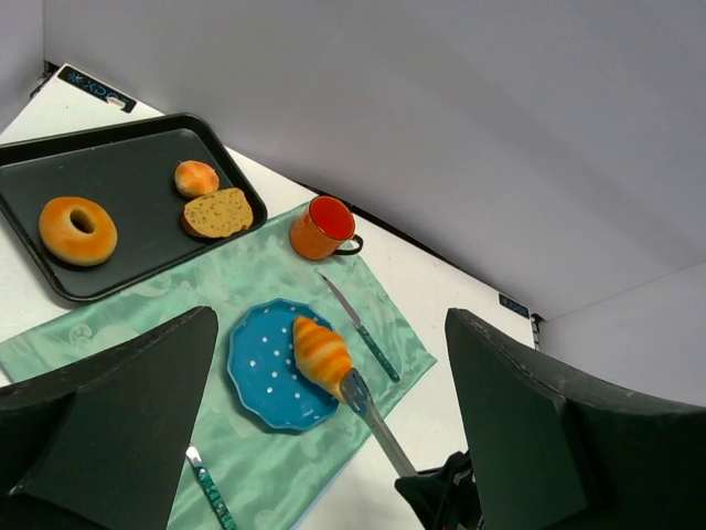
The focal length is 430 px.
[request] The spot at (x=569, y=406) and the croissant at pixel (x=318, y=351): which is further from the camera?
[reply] The croissant at pixel (x=318, y=351)
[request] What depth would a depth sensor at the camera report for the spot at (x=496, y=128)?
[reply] 71.8 centimetres
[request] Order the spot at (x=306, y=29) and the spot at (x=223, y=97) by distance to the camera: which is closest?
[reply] The spot at (x=306, y=29)
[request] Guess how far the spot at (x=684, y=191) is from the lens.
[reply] 74.6 centimetres
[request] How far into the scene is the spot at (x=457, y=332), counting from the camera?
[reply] 13.8 centimetres
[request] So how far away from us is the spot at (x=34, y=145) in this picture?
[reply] 57.4 centimetres
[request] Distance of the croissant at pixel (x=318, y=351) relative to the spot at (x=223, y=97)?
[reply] 44.8 centimetres
